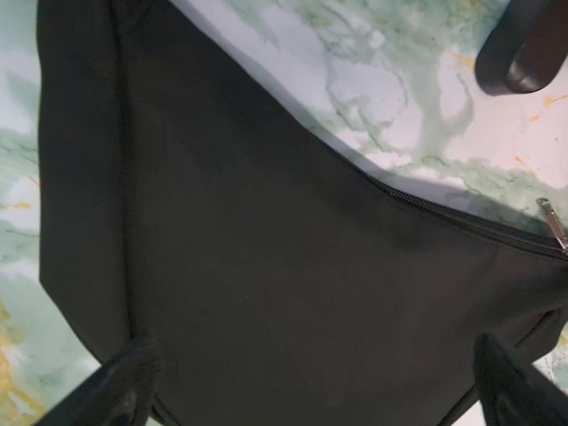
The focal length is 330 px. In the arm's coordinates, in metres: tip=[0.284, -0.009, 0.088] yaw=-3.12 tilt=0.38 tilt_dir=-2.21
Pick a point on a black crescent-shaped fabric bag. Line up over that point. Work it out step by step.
Black crescent-shaped fabric bag: pixel (281, 244)
Spot straight below the gripper: (275, 244)
Offset right in the image ≈ 0.003 m
Offset up in the image ≈ 0.000 m
Image right, in the arm's axes = (cos(yaw), sin(yaw)) = (cos(-3.12), sin(-3.12)) = (-1.000, -0.022)
Image up, in the arm's axes = (-sin(yaw), cos(yaw)) = (0.022, -1.000)
Move = offset right × image right + offset up × image up = 0.003 × (-1.000, -0.022) + 0.000 × (0.022, -1.000) = (-0.003, 0.000) m
New position = tip + move = (0.284, -0.009) + (-0.003, 0.000) = (0.281, -0.009) m
Distance to move = √((-0.003)² + 0.000²) = 0.003 m
Lined up before moving (within 0.02 m)? 0.003 < 0.02, so yes
